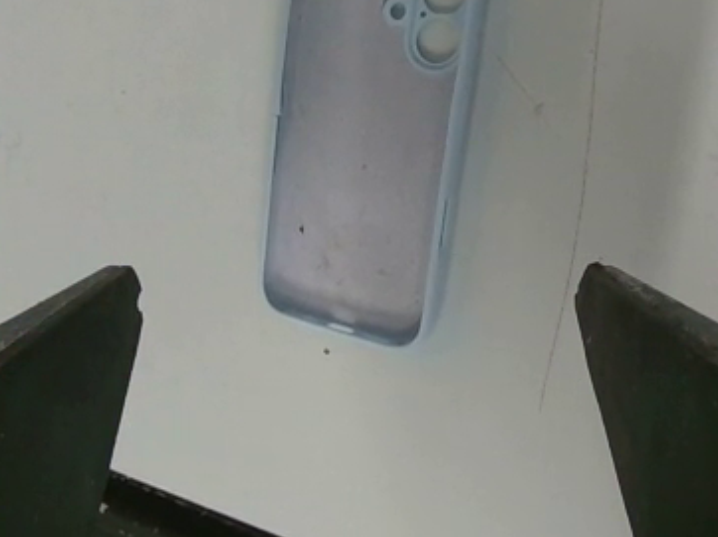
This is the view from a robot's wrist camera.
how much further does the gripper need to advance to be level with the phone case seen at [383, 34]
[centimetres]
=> Around 14.9 centimetres to go.
